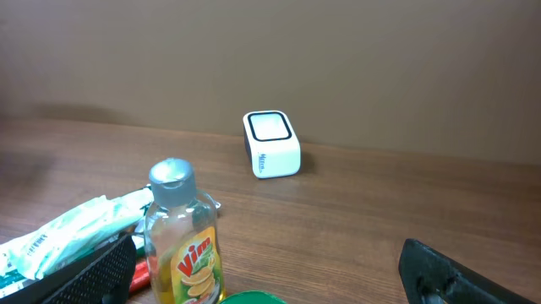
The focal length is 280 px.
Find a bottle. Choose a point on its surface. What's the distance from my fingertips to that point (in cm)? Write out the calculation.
Where the fingertips would meet: at (267, 251), depth ≈ 9.5 cm
Bottle: at (181, 236), depth ≈ 19.9 cm
Forward = object depth - fingertip depth = 19.9 - 9.5 = 10.4 cm
Right of the fingertips ≈ -6.3 cm
Down from the fingertips ≈ 2.7 cm
Straight-line distance = sqrt(forward^2 + right^2 + down^2) = sqrt(10.4^2 + (-6.3)^2 + 2.7^2) = 12.5 cm
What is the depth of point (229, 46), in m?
0.582
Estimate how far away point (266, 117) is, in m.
0.542
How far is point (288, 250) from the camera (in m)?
0.342
